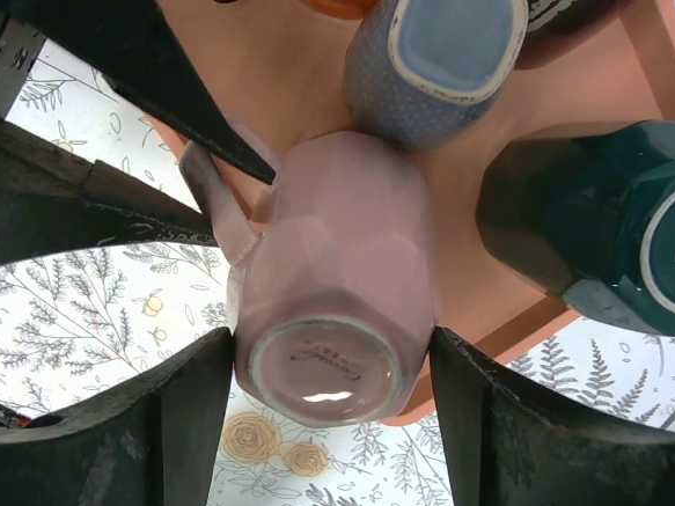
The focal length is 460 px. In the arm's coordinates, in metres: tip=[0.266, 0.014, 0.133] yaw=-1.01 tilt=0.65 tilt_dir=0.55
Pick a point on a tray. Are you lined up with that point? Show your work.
Tray: at (266, 58)
Where the gripper would land, going straight down: (326, 341)
Offset right in the image ≈ -0.029 m
Offset up in the image ≈ 0.113 m
Image right, in the arm's axes = (cos(yaw), sin(yaw)) = (cos(-1.01), sin(-1.01)) = (0.532, -0.847)
Image up, in the arm's axes = (-sin(yaw), cos(yaw)) = (0.847, 0.532)
Move = offset right × image right + offset up × image up = -0.029 × (0.532, -0.847) + 0.113 × (0.847, 0.532) = (0.080, 0.085) m
New position = tip + move = (0.266, 0.014) + (0.080, 0.085) = (0.346, 0.099) m
Distance to move = √(0.080² + 0.085²) = 0.117 m
Lined up (within 0.02 m)? 0.117 ≥ 0.02, so no
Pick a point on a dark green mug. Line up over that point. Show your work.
Dark green mug: at (591, 217)
Where the gripper would land, going straight down: (326, 341)
Offset right in the image ≈ 0.091 m
Offset up in the image ≈ 0.039 m
Image right, in the arm's axes = (cos(yaw), sin(yaw)) = (cos(-1.01), sin(-1.01)) = (0.532, -0.847)
Image up, in the arm's axes = (-sin(yaw), cos(yaw)) = (0.847, 0.532)
Move = offset right × image right + offset up × image up = 0.091 × (0.532, -0.847) + 0.039 × (0.847, 0.532) = (0.081, -0.056) m
New position = tip + move = (0.266, 0.014) + (0.081, -0.056) = (0.347, -0.042) m
Distance to move = √(0.081² + (-0.056)²) = 0.098 m
Lined up before the move (within 0.02 m)? 0.098 ≥ 0.02, so no
